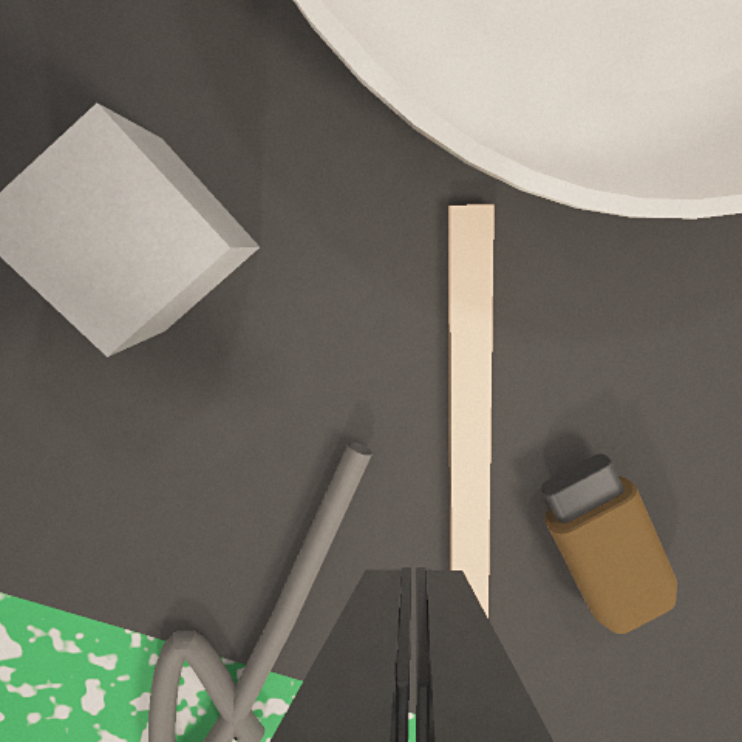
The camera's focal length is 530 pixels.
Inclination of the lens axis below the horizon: 77 degrees
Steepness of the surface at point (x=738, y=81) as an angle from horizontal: 21 degrees
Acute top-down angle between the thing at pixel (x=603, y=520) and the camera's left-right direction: 62 degrees
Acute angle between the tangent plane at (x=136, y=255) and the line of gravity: 90 degrees
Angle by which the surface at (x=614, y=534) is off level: 0 degrees
